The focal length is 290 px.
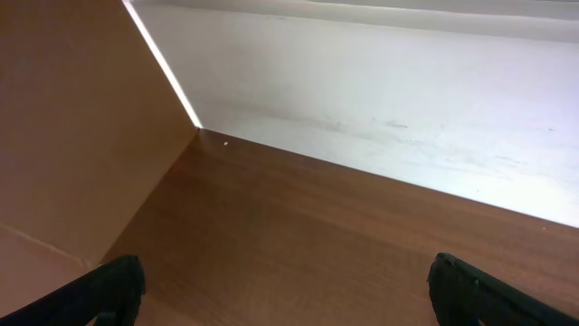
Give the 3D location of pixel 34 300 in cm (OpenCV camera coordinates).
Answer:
(-47.1, 25.1, 53.6)

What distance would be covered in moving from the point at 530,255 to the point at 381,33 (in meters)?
0.491

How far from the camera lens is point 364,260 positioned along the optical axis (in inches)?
22.63

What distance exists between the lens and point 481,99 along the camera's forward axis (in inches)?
17.23

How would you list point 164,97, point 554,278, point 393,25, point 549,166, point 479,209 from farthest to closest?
1. point 164,97
2. point 479,209
3. point 554,278
4. point 549,166
5. point 393,25

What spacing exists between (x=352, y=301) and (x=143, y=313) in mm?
405

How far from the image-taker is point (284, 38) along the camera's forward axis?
49.8 cm

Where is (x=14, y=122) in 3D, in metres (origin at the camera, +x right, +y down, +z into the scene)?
(-0.436, -0.065, 0.458)

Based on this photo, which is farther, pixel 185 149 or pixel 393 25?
pixel 185 149

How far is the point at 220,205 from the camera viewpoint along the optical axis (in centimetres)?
69.5

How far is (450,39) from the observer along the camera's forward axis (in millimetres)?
390

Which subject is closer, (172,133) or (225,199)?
(225,199)

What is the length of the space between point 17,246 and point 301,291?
1.635ft

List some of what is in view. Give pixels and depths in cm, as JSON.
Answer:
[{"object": "flat brown panel", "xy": [73, 136], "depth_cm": 54.2}, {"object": "white wall", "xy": [389, 108], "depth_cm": 52.4}]

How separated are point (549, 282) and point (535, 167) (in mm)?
206

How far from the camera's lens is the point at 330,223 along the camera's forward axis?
0.631 m

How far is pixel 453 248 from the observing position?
56.6 centimetres

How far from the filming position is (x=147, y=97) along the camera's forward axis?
67.6cm
